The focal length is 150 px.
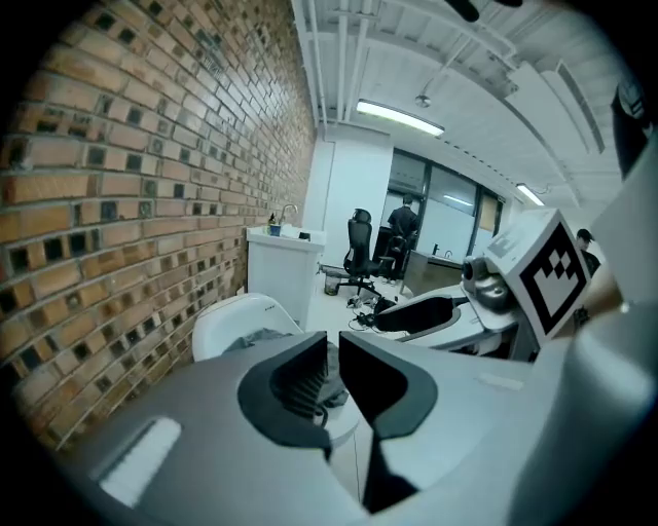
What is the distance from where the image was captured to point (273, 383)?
0.06 meters

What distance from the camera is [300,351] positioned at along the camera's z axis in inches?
3.06

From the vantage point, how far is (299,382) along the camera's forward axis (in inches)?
3.01

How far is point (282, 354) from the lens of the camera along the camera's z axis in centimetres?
7.1

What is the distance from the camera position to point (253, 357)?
0.07m

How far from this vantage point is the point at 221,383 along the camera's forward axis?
0.04 m

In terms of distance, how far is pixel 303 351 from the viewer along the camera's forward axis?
79 millimetres

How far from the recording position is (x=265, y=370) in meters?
0.06

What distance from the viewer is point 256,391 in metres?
0.04
